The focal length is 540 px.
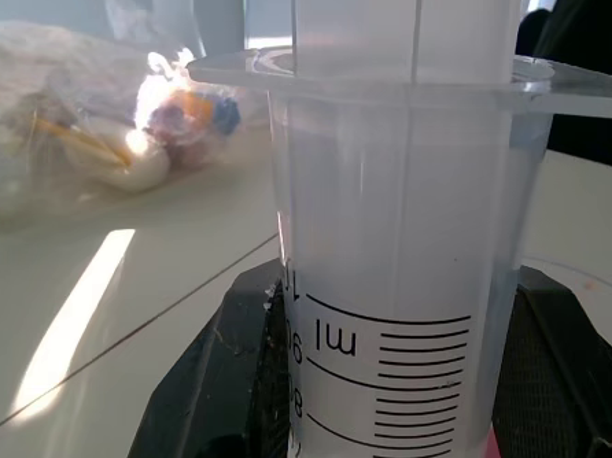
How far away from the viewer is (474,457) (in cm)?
8.7

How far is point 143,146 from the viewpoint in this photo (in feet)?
1.418

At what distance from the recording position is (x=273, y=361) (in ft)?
0.249

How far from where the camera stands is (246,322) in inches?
2.97

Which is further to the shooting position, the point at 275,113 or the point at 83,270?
the point at 83,270

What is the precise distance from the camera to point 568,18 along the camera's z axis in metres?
0.707

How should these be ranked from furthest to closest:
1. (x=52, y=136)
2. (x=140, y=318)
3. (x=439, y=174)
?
1. (x=52, y=136)
2. (x=140, y=318)
3. (x=439, y=174)

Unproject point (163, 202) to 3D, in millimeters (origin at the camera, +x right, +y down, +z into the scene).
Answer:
(-114, -22, 443)

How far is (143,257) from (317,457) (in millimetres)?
311

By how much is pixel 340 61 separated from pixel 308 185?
0.016 metres

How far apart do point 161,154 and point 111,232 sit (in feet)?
0.264

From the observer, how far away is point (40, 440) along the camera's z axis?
9.72 inches

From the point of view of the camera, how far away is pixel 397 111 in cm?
6.2

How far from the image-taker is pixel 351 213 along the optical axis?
0.068 meters

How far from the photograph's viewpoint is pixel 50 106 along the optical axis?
431 mm

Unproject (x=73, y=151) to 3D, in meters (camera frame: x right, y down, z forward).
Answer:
(-0.178, -0.060, 0.422)

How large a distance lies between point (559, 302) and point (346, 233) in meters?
0.033

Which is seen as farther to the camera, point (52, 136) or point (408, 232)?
point (52, 136)

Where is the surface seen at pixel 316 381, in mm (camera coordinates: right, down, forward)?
(1, 23, 81)

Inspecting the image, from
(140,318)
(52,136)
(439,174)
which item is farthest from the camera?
(52,136)

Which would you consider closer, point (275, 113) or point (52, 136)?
point (275, 113)

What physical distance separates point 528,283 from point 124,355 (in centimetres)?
26.1

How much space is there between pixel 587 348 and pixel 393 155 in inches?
1.38
